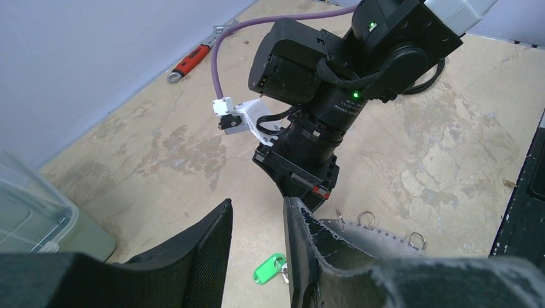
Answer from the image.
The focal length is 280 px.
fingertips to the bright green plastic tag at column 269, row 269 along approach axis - 0.050 meters
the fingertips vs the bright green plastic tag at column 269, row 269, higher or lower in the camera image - higher
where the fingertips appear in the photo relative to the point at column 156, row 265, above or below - above
